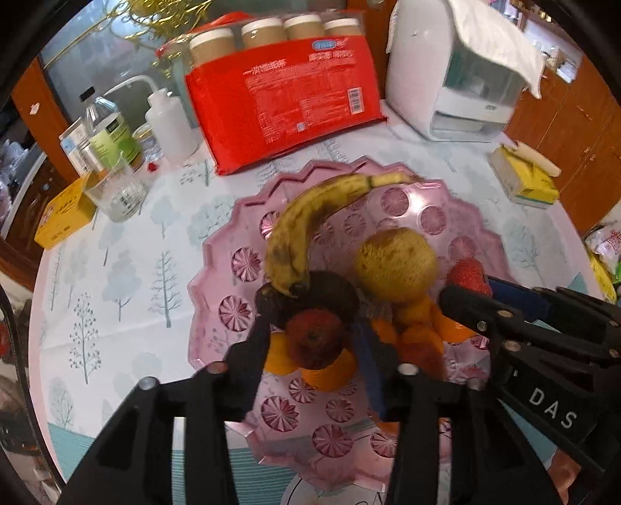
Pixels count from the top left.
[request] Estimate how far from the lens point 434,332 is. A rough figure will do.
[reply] Along the camera's viewing axis, point 434,332 is 7 inches out.
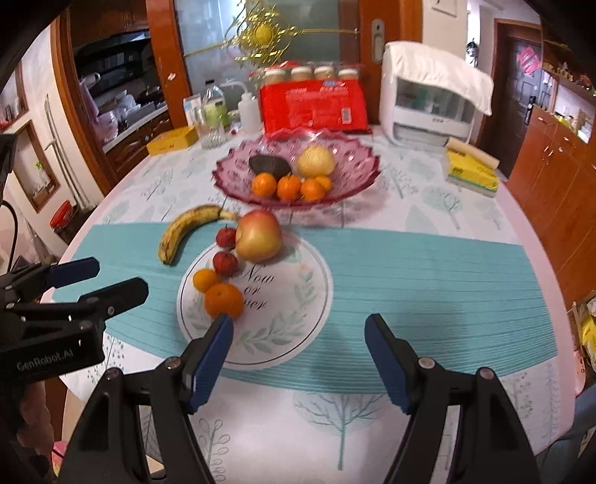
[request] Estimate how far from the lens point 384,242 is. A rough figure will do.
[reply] Along the camera's viewing axis, point 384,242 is 12 inches out.
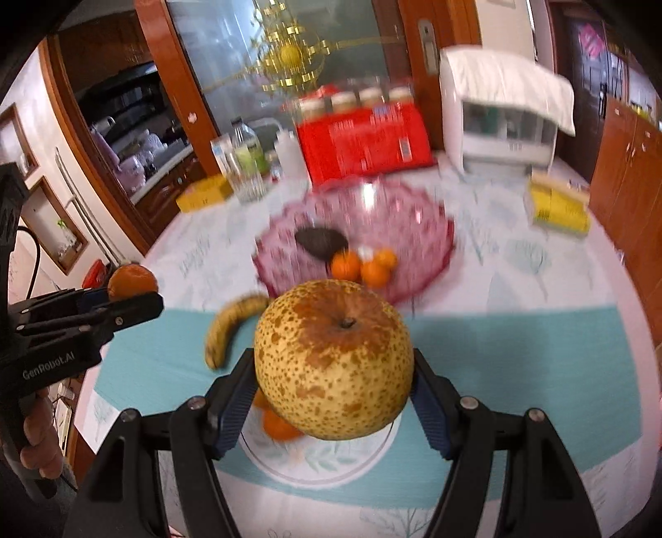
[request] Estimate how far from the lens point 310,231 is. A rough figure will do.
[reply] Along the camera's viewing axis, point 310,231 is 14 inches out.
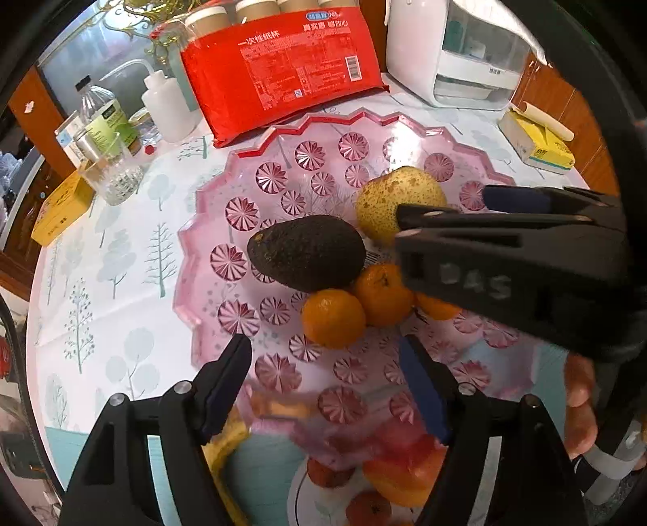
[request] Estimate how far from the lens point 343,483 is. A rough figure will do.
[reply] Along the camera's viewing axis, point 343,483 is 5 inches out.
